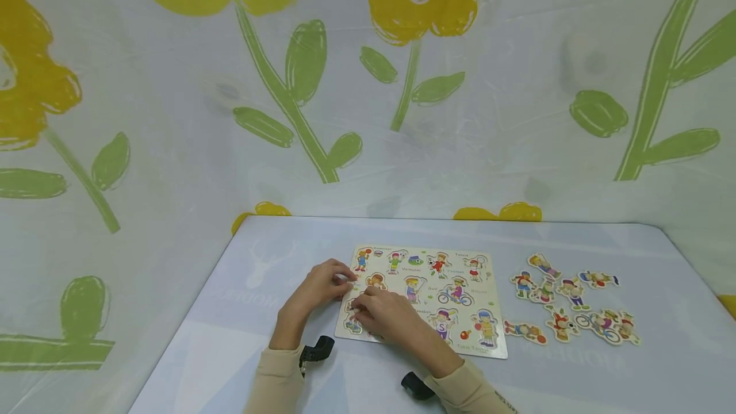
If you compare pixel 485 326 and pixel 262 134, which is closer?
pixel 485 326

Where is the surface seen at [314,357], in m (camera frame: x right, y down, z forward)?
(-0.088, 0.268, 0.429)

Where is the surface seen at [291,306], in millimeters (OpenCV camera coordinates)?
(-130, 184, 443)

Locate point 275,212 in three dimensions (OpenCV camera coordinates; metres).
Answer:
(-0.252, 0.017, 0.718)

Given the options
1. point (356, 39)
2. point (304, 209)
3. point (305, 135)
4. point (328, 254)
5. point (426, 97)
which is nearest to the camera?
point (356, 39)

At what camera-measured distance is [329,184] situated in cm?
63.4

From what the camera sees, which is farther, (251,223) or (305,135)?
(251,223)

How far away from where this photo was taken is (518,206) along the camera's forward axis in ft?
2.06

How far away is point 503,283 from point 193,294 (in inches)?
25.19

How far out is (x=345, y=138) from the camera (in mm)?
546

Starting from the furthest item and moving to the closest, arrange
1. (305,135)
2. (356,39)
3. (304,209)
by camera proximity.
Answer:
(304,209) > (305,135) > (356,39)

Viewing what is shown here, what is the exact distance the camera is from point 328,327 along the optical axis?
502 mm

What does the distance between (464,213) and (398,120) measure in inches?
11.93

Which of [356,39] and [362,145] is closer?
[356,39]

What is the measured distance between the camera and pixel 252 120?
1.751ft

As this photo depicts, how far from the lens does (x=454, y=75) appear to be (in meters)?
0.44

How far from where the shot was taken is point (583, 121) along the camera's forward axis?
479mm

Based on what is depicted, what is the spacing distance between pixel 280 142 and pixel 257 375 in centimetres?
45.5

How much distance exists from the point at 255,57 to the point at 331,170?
0.859 ft

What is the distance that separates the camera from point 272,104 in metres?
0.51

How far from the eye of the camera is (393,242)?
24.73 inches

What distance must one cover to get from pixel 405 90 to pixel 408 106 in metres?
0.03

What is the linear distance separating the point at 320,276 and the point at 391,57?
428 millimetres
